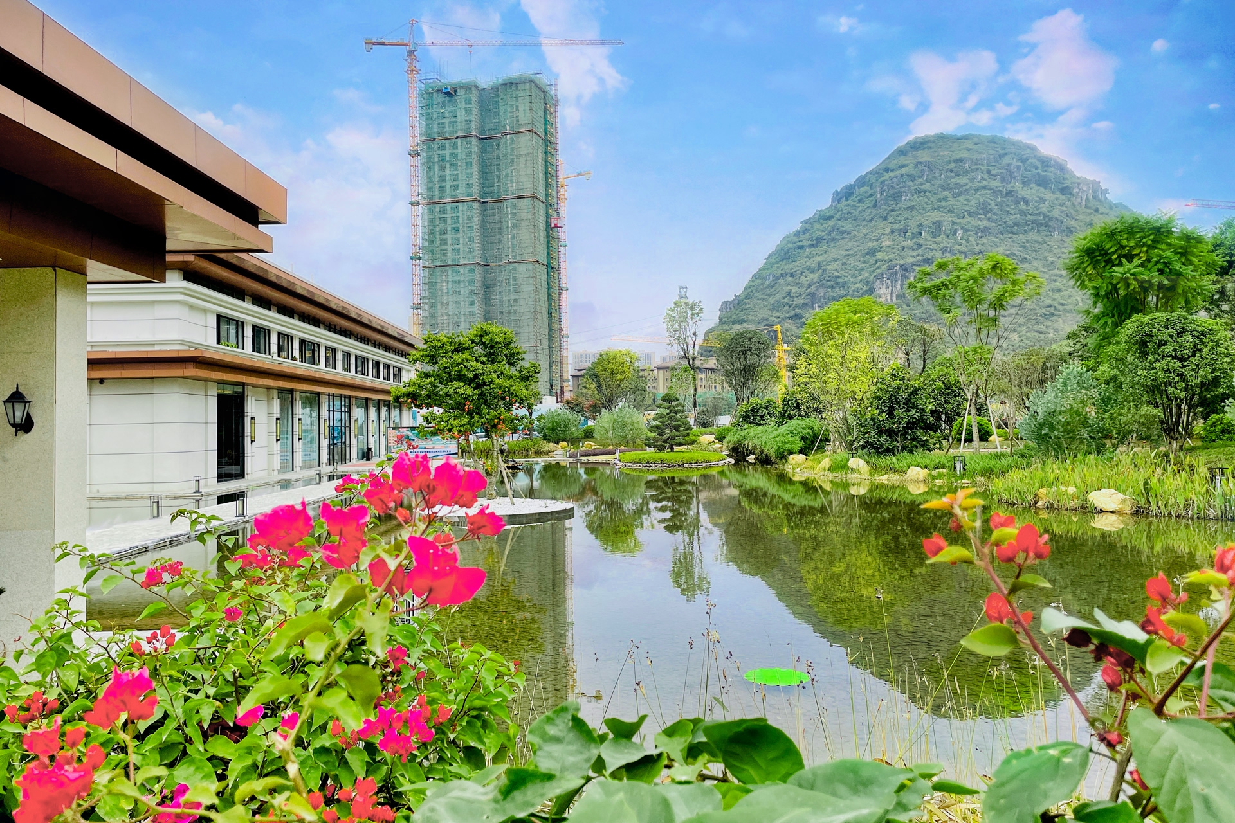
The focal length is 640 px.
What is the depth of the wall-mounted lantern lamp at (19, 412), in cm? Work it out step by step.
Opposite edges: (16, 383), (27, 433)
Actual size: about 32.3 cm
Size in the image = sqrt((27 - 16)^2 + (433 - 383)^2) = 51 px
Depth = focal length * actual size / size in the image = 640 * 32.3 / 51 = 405.3 cm
